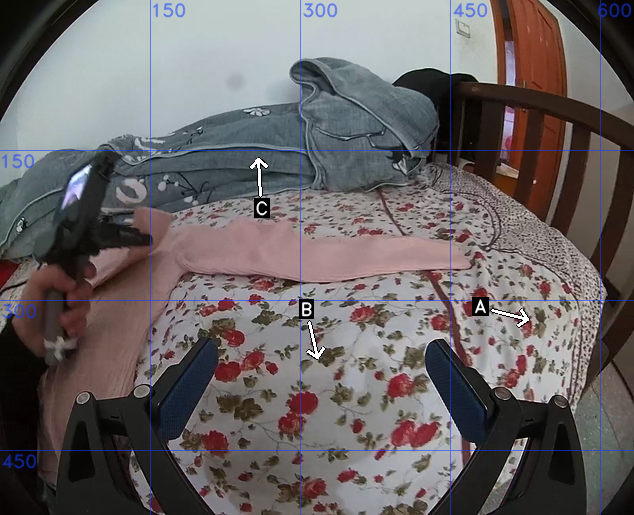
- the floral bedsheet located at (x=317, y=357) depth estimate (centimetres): 18
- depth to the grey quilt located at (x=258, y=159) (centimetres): 48
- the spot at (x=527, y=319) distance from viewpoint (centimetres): 18
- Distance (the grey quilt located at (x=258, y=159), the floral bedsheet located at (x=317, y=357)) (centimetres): 45
